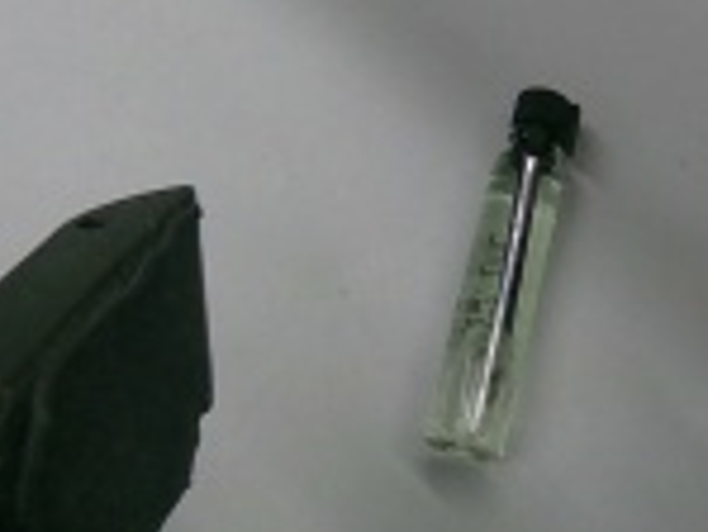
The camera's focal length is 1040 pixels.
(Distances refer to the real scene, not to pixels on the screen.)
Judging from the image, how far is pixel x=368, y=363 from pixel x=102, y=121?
57 mm

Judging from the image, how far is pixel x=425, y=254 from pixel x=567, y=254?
20 mm

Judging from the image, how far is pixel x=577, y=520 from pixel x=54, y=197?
87 mm

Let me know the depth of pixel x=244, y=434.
139 mm

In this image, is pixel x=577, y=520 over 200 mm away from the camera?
No

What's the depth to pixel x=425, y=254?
145 mm

